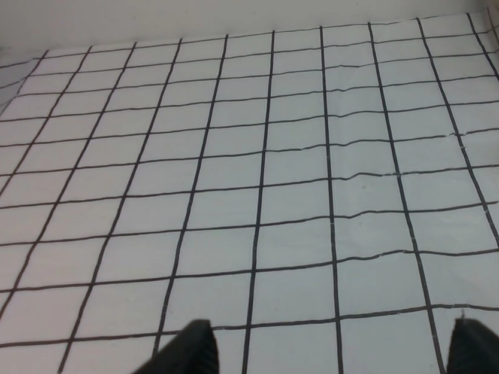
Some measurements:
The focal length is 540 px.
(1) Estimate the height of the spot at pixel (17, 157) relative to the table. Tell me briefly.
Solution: Its height is 0.000 m.
